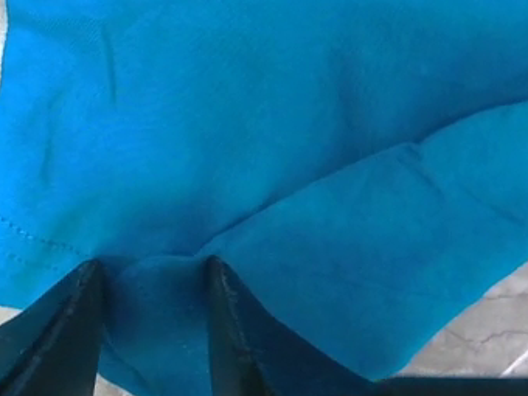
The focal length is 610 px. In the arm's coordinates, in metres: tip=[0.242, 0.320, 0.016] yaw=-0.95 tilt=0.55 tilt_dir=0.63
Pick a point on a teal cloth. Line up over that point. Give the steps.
Teal cloth: pixel (288, 112)
Going straight down, the gripper lands at: (153, 277)
Gap right in the image ≈ 0.030 m
Gap up in the image ≈ 0.041 m
Image right, in the arm's axes = (cos(yaw), sin(yaw)) = (cos(-0.95), sin(-0.95)) = (0.582, -0.813)
Image up, in the arm's axes = (-sin(yaw), cos(yaw)) = (0.813, 0.582)
Move = gap right × image right + gap up × image up = 0.030 × (0.582, -0.813) + 0.041 × (0.813, 0.582) = (0.051, -0.001) m
Goal = tip + move = (0.242, 0.320) + (0.051, -0.001) = (0.293, 0.319) m
Length of the move = √(0.051² + (-0.001)²) = 0.051 m
Already lined up (within 0.02 m)? 0.051 ≥ 0.02, so no
